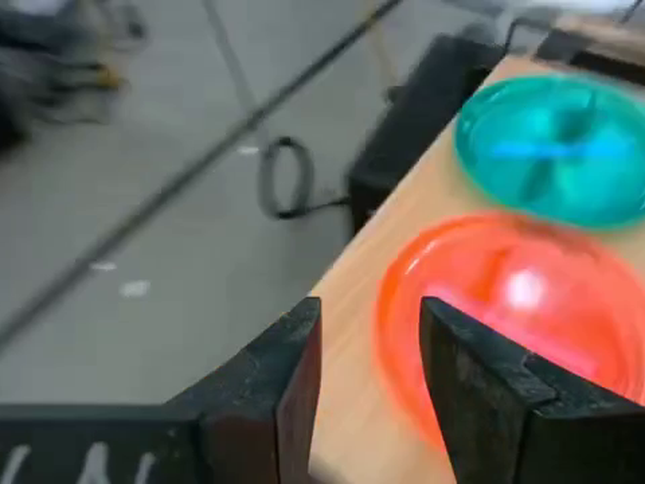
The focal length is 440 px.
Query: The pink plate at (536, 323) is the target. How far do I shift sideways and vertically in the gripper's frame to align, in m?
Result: 0.106 meters to the right and 0.073 meters down.
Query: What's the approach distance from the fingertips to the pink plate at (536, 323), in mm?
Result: 126 millimeters.
